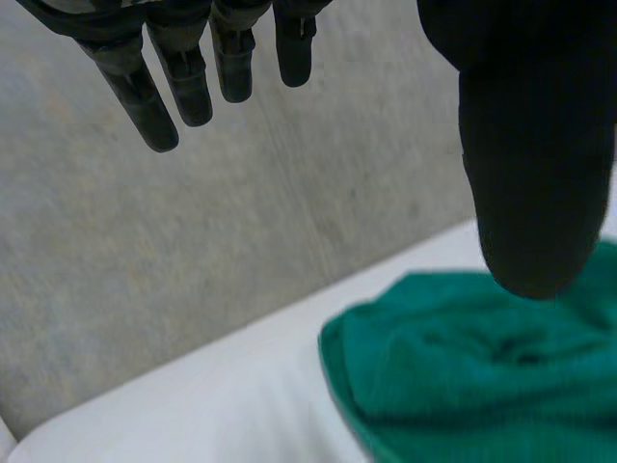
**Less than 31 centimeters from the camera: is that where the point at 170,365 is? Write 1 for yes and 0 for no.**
0

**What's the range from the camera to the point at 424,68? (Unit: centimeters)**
roughly 72.4 centimeters

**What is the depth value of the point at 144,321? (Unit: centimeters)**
roughly 63.1 centimeters

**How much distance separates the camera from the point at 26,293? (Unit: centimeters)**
roughly 57.5 centimeters

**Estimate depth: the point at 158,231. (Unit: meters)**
roughly 0.619 meters

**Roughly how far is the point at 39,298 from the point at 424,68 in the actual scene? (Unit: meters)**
roughly 0.779 meters

